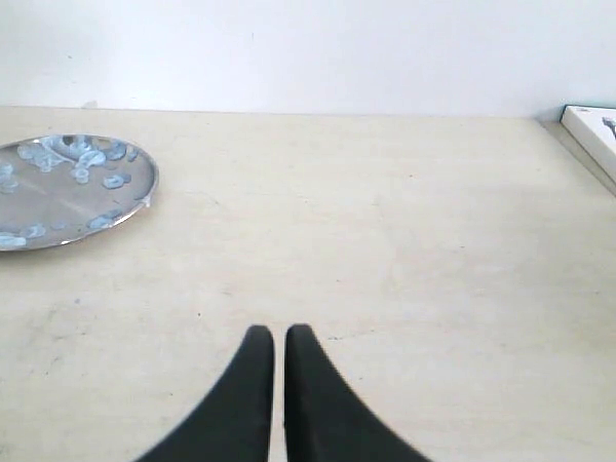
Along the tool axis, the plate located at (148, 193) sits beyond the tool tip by 34.8 cm.
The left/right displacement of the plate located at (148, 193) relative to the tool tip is 12.2 cm to the left.
